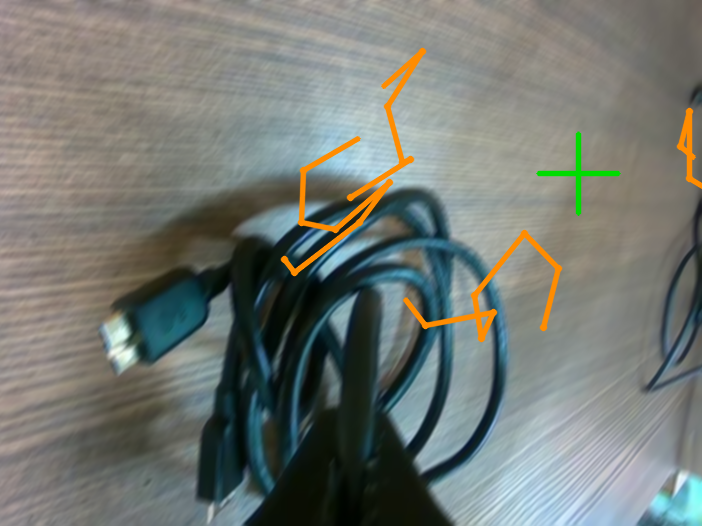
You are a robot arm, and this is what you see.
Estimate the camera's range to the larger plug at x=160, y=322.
111 mm.
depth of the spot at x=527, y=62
238 mm.
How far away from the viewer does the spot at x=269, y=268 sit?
134 mm.
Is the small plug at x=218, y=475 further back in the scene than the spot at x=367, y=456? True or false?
True.
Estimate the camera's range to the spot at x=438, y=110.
198 mm.
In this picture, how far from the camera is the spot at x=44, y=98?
107 mm.
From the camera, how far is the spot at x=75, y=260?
117 mm.
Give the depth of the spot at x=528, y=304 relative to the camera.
286 mm.
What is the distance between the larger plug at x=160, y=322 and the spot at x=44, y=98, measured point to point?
57 mm.
